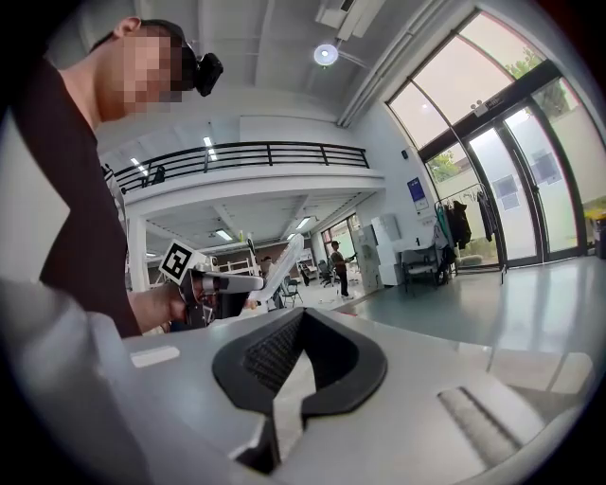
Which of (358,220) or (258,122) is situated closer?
(258,122)

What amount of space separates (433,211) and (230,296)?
133.47 inches

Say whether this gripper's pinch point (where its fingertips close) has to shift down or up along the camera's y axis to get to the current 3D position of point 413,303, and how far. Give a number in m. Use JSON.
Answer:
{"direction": "down", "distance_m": 1.011}

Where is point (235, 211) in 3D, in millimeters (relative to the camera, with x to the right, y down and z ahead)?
(-1811, -658, 3403)

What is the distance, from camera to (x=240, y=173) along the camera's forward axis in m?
2.193

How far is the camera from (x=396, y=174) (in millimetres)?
2907

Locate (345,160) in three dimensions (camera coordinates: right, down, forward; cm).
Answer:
(99.5, -197.6, 335.5)

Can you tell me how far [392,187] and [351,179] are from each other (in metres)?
1.092

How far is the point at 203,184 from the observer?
1.982 meters

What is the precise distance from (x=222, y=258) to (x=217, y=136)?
16.248 feet

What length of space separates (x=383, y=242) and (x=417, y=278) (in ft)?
3.765

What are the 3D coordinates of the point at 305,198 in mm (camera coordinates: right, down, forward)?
(-22, -900, 3228)

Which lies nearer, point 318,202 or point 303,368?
point 303,368

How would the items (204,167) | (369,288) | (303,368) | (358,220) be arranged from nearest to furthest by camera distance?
(303,368)
(204,167)
(369,288)
(358,220)

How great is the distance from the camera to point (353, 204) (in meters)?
4.444

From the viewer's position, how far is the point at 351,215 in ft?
16.238

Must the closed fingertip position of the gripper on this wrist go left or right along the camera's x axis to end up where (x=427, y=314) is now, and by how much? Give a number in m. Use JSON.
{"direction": "right", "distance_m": 1.625}

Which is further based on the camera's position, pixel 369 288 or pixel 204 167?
pixel 369 288

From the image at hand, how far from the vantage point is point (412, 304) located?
72.85 inches

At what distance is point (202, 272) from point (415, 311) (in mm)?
2477

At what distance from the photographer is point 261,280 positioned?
250 mm

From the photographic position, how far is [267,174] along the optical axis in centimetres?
234.1

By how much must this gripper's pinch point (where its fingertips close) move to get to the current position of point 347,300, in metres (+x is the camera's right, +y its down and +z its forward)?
(1.053, 1.575, 3.327)

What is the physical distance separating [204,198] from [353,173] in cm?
298.6

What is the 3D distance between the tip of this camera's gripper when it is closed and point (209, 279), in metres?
0.190

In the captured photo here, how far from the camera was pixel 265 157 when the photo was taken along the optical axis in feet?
8.927

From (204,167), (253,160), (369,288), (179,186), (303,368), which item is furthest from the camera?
(369,288)
